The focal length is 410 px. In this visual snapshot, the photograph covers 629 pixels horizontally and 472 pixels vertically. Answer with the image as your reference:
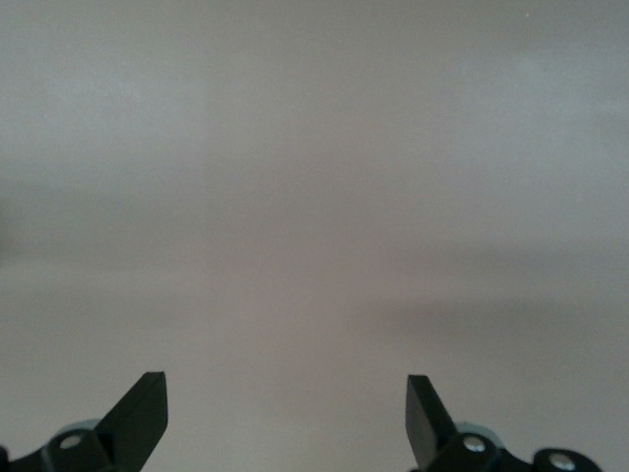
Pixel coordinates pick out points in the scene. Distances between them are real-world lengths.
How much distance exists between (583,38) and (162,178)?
1.642ft

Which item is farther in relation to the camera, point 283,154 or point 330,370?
point 330,370

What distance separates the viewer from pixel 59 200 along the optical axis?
48.8 cm

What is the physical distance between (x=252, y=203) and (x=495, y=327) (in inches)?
13.21

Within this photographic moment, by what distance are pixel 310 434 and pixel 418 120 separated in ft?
1.374

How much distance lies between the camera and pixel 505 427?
525 millimetres

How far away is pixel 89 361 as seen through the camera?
52.4 cm

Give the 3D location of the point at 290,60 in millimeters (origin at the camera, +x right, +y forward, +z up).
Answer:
(-27, 455, 196)

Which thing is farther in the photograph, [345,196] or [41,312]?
[41,312]

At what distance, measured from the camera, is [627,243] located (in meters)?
0.482

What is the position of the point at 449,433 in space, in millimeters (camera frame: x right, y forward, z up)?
(38, 114, -56)

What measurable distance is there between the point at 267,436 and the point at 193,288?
222 mm

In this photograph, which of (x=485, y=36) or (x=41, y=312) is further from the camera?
(x=41, y=312)

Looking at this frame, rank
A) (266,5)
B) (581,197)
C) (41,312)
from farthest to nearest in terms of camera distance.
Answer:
(41,312) → (581,197) → (266,5)

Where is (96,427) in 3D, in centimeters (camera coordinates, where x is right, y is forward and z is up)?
(-6.1, 11.3, -5.3)

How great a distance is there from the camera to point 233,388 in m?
0.525

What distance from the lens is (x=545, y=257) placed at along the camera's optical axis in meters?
0.487

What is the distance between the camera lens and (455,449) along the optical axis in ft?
0.337

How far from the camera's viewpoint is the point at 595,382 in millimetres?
511

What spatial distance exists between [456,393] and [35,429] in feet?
1.834

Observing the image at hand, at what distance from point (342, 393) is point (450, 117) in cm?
36.3

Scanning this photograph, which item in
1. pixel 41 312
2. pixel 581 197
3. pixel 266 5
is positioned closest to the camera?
pixel 266 5

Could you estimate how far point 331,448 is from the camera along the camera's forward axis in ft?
1.763
